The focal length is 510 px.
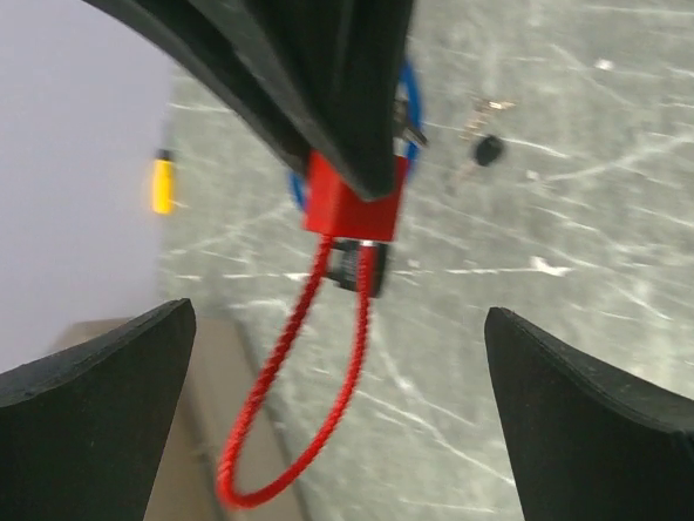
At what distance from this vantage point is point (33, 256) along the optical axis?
651mm

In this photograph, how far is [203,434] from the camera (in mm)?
514

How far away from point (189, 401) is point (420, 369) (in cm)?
24.1

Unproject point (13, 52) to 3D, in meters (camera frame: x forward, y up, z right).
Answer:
(0.637, 0.261, -0.418)

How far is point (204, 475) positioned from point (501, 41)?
1.685ft

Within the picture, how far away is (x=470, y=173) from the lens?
0.484m

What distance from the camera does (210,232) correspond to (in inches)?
28.34

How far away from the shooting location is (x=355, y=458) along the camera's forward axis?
534 millimetres

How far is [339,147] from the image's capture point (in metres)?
0.143

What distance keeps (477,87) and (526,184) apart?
11.3cm

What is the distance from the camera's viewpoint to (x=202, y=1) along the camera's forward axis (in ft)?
0.379

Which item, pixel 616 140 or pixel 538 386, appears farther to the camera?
pixel 616 140

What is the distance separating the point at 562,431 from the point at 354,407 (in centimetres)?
46.6

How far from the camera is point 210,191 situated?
28.69 inches

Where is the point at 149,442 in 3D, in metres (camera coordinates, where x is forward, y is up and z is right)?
(0.121, -0.043, -0.047)

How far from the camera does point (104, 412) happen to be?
3.92 inches

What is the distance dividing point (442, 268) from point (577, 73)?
0.210 metres

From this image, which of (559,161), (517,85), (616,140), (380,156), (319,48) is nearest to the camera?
(319,48)

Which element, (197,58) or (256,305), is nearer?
(197,58)

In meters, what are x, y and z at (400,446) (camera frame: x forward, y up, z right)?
(0.503, -0.185, 0.053)

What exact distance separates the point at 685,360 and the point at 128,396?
1.295ft

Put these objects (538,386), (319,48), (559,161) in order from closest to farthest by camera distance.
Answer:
(538,386) → (319,48) → (559,161)

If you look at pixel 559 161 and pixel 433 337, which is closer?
pixel 559 161
